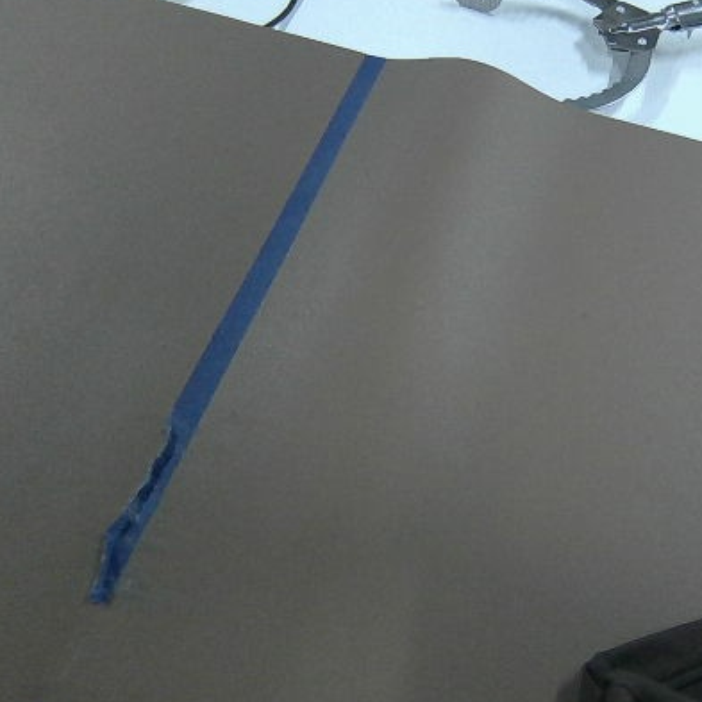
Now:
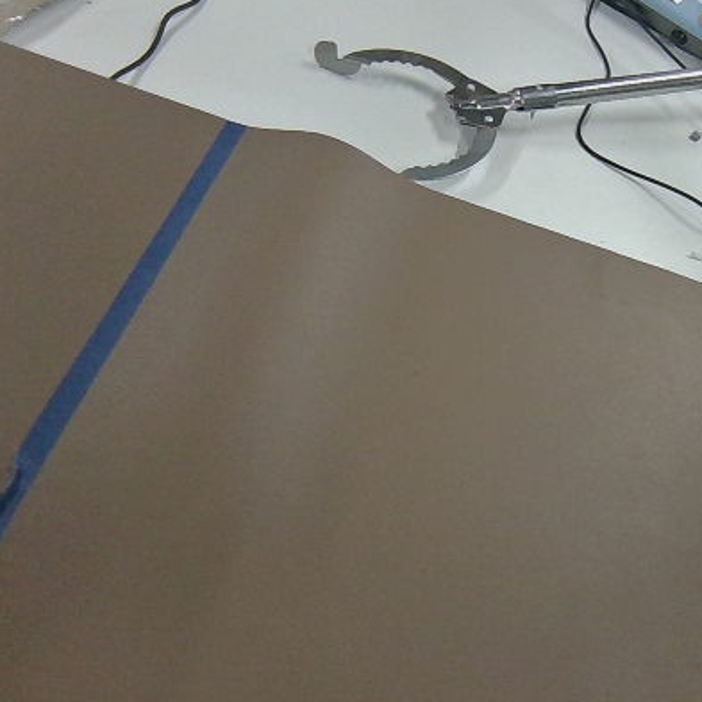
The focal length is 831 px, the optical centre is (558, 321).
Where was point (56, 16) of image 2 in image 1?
out of view
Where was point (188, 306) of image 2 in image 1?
[337, 251]
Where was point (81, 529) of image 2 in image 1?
[238, 494]
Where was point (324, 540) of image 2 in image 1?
[496, 503]
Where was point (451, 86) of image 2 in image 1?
[598, 11]
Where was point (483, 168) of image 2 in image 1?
[638, 96]
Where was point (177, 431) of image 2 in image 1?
[333, 386]
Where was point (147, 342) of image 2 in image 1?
[297, 291]
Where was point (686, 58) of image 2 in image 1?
out of view
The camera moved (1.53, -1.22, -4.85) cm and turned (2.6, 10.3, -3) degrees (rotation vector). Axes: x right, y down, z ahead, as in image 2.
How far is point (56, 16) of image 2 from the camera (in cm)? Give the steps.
In image 1: out of view, so can't triangulate
Depth by eye ≈ 56.8 cm
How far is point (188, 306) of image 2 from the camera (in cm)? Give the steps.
In image 1: (337, 251)
Lens distortion: small
Corrected for the turn = (337, 251) rotated by (-2.6, -10.3, 3) degrees = (172, 269)
Shift in y = 269 − 306 = -37 px
Pixels from centre = 269 − 321 = -52 px
Depth = (focal length × move down − pixels from centre × move ahead) ÷ shift = (831 × (-1.22) − (-52) × (-4.85)) ÷ (-37) = (-1013.82 − 252.2) ÷ (-37) = -1266.02 ÷ (-37) = 34.2 cm
